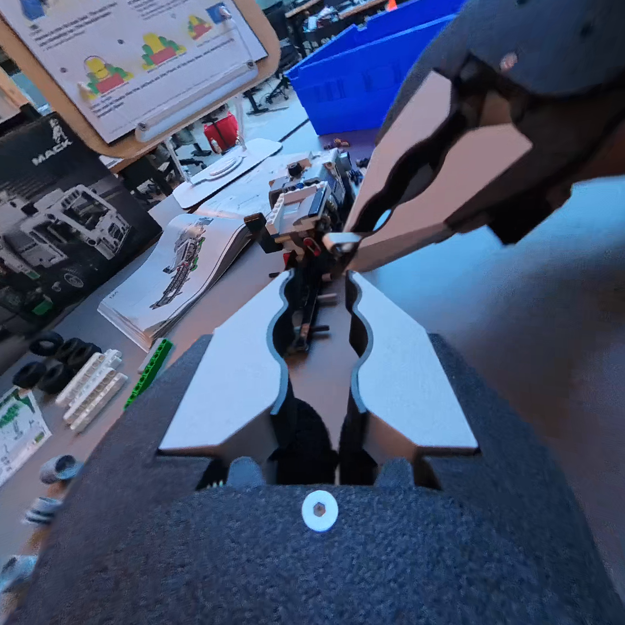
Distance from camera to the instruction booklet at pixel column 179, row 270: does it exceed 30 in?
no

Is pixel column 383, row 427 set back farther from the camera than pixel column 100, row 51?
no

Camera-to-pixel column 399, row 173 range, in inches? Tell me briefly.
Its depth is about 5.8 in.

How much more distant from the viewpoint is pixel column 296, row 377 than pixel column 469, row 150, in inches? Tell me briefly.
3.7 in behind.

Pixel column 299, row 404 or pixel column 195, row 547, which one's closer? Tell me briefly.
The closer one is pixel column 195, row 547.

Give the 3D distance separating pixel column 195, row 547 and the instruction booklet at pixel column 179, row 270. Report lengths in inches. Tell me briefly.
It's about 14.8 in.

